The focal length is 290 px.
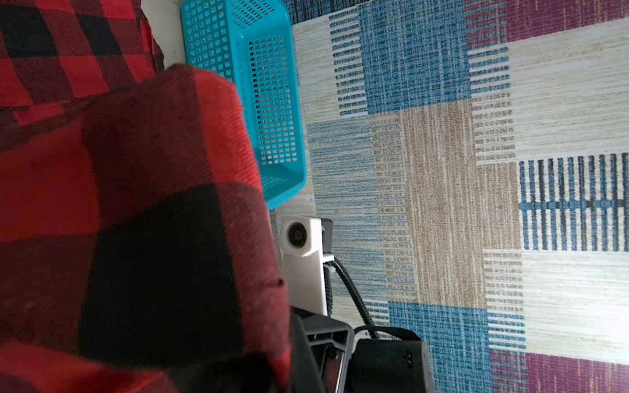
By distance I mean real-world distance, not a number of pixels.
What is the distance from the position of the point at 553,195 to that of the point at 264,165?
0.546 metres

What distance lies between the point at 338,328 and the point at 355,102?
0.516 meters

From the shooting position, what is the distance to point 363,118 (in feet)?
2.112

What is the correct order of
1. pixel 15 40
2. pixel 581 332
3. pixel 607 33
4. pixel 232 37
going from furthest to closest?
pixel 581 332
pixel 607 33
pixel 232 37
pixel 15 40

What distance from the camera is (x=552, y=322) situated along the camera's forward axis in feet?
2.097

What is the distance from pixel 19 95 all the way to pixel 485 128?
681 millimetres

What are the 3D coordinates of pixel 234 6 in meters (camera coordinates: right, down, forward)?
(-0.144, -0.318, 0.483)

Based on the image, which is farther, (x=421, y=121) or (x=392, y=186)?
(x=392, y=186)

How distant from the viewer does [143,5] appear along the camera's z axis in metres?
0.350

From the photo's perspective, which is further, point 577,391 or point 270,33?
point 577,391

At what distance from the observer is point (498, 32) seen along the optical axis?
0.544 metres

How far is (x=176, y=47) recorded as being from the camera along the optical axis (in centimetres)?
40.6

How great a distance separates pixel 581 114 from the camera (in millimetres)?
543

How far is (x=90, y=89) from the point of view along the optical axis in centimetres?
27.0

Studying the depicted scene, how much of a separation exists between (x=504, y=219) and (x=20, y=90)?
738 mm

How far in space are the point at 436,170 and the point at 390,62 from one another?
9.01 inches

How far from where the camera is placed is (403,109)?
618mm

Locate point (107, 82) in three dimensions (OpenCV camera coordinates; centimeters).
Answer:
(-22.7, -11.7, 28.8)

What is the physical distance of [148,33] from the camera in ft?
1.123

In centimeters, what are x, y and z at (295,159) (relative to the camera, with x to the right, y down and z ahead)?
(-4.6, -7.8, 63.1)

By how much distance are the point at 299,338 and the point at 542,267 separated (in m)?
0.688

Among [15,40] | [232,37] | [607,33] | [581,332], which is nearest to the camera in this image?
[15,40]

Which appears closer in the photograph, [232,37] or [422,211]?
[232,37]
